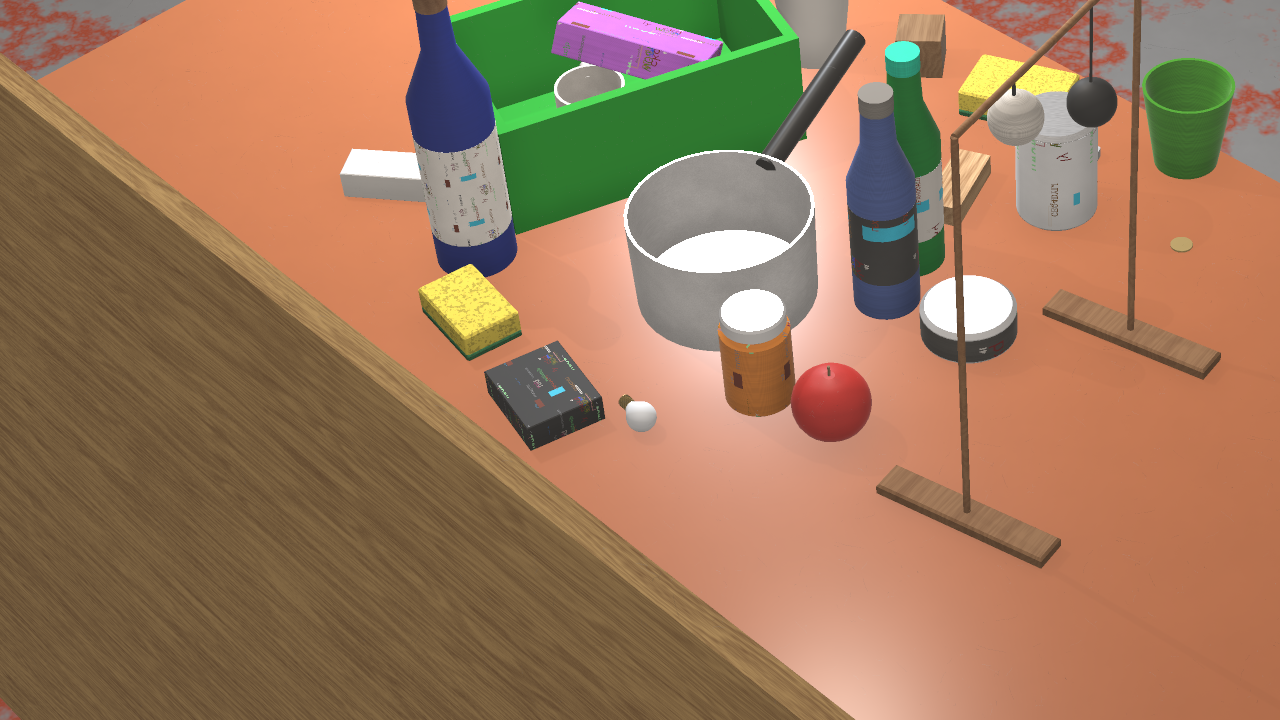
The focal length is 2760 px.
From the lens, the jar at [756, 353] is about 2.33 m away.
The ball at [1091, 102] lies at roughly 2.15 m from the camera.
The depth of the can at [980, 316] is 2.40 m.
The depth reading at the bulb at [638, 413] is 2.37 m.
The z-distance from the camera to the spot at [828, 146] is 2.65 m.
